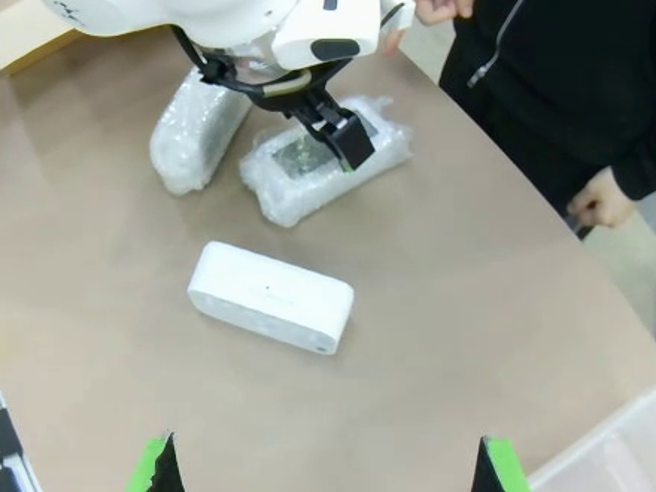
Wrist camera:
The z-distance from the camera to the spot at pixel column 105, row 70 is 643 mm.
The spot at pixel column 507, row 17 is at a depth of 614 mm.
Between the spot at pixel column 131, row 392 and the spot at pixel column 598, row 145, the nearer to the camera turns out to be the spot at pixel column 131, row 392.
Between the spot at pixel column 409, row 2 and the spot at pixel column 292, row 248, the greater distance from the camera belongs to the spot at pixel column 292, row 248.
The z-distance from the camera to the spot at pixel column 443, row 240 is 547 mm.
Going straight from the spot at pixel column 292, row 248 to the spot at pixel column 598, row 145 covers 423 mm.
